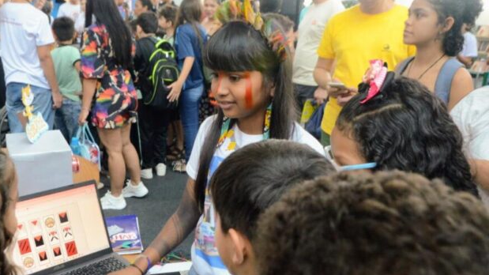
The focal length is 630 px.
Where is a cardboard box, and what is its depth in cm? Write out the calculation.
Pixel: (40, 161)
Edges: (6, 141), (71, 180)
Span in the image = √((71 − 6)² + (180 − 141)²) = 76 px
Actual span ≈ 22.6 cm
Depth = focal length × actual span / span in the image = 630 × 22.6 / 76 = 187.3 cm
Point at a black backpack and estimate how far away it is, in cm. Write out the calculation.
Pixel: (161, 75)
Edges: (159, 109), (164, 39)
Span in the image = √((164 − 159)² + (109 − 39)²) = 70 px
Actual span ≈ 40.6 cm
Depth = focal length × actual span / span in the image = 630 × 40.6 / 70 = 365.4 cm
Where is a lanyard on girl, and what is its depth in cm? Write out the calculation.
Pixel: (230, 124)
Edges: (220, 134), (271, 118)
Span in the image = √((271 − 220)² + (134 − 118)²) = 53 px
Actual span ≈ 14.4 cm
Depth = focal length × actual span / span in the image = 630 × 14.4 / 53 = 171.2 cm
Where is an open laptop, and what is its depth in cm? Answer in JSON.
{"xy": [65, 258], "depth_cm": 170.5}
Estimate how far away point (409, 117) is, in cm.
136.4
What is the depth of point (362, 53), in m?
2.49
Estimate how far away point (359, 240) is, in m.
0.84
